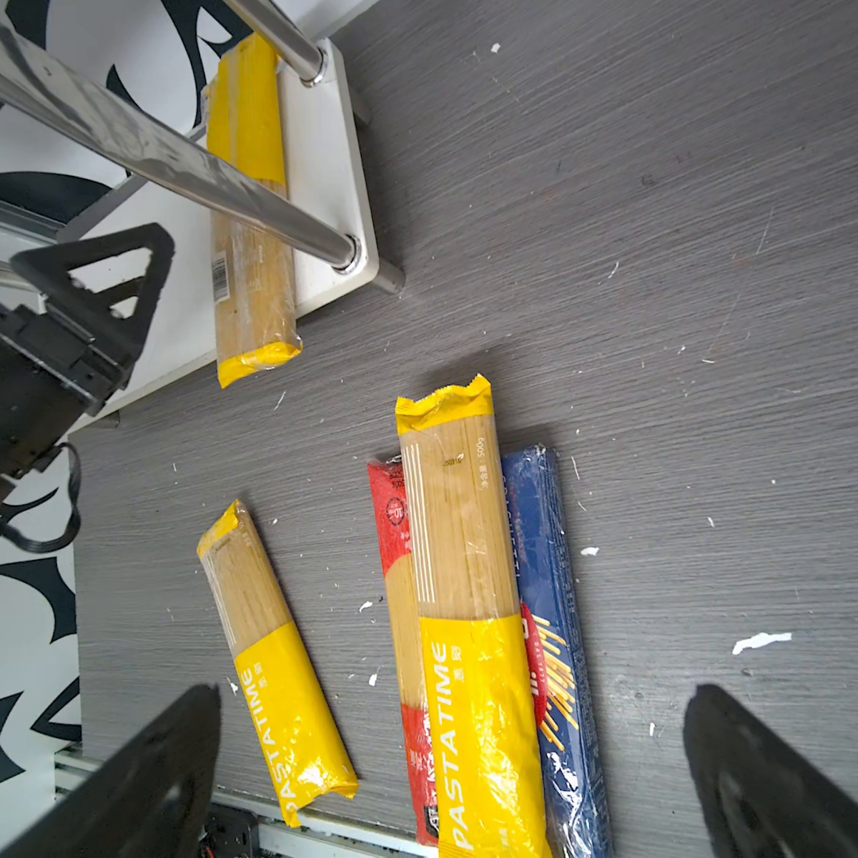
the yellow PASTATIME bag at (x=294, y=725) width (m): 0.071
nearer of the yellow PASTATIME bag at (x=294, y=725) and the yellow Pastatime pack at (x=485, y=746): yellow Pastatime pack
